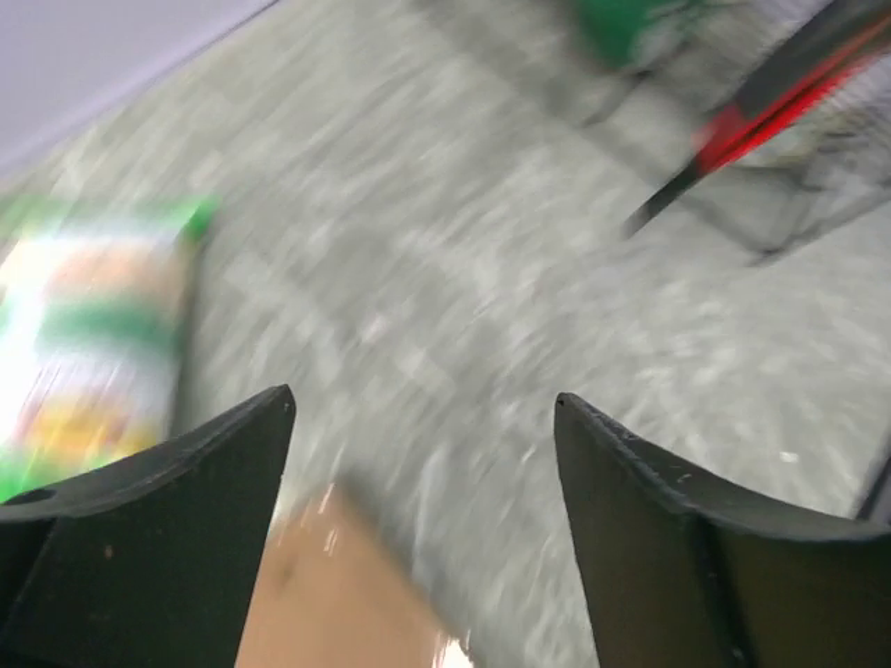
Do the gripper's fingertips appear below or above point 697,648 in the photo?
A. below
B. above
B. above
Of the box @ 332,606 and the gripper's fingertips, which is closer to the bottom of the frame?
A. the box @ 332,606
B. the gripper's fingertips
A. the box @ 332,606
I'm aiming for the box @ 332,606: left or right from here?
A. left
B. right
A. left
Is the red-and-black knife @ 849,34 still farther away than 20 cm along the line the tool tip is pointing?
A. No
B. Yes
A. No
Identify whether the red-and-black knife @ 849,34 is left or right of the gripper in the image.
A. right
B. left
A. right
